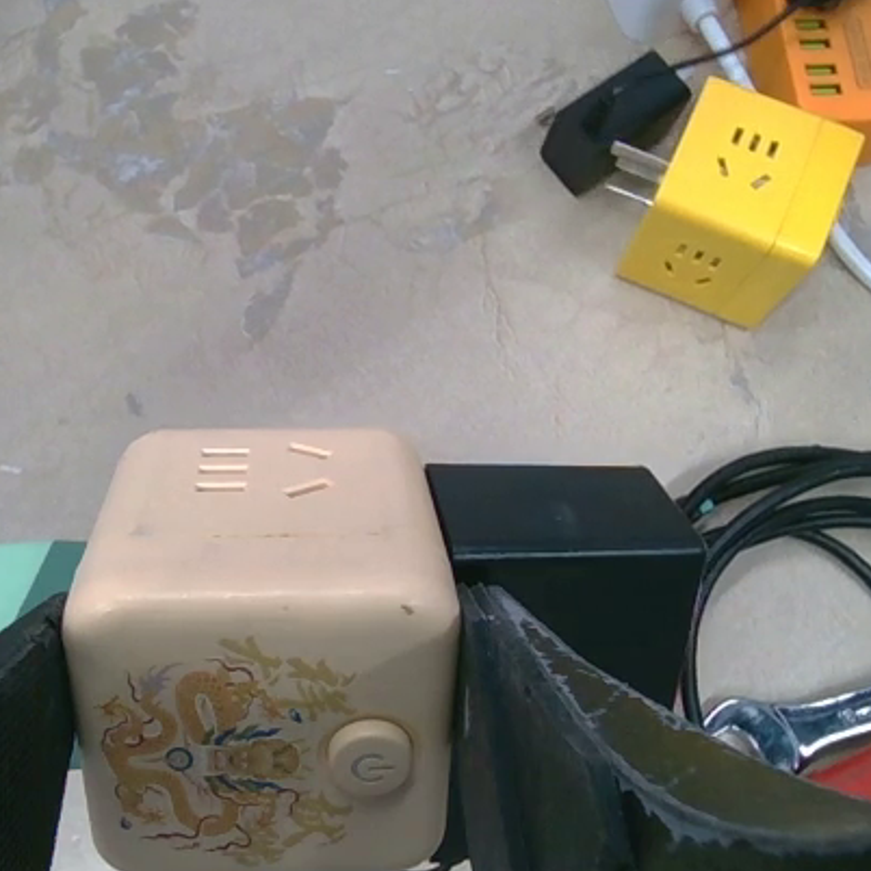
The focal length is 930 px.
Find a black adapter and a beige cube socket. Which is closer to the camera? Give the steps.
Black adapter: at (557, 549), depth ≈ 15.1 cm
Beige cube socket: at (263, 646), depth ≈ 12.8 cm
Comparison: 12.8 < 15.1
Answer: beige cube socket
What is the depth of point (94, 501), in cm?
35.4
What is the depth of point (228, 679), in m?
0.129
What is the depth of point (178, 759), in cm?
13.4
